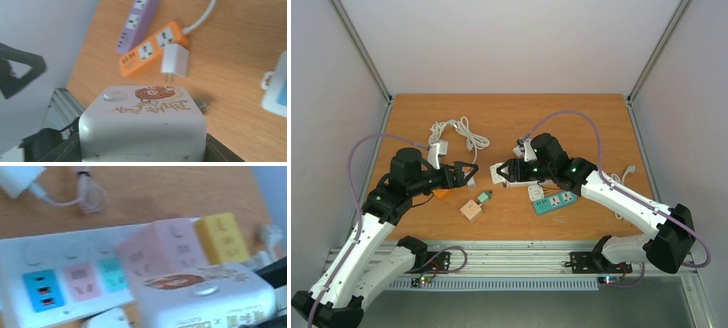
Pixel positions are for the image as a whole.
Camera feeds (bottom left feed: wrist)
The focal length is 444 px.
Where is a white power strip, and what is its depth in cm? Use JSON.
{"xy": [15, 263], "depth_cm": 36.0}
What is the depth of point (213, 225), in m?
0.473
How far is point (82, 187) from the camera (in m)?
0.461
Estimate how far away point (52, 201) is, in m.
0.432
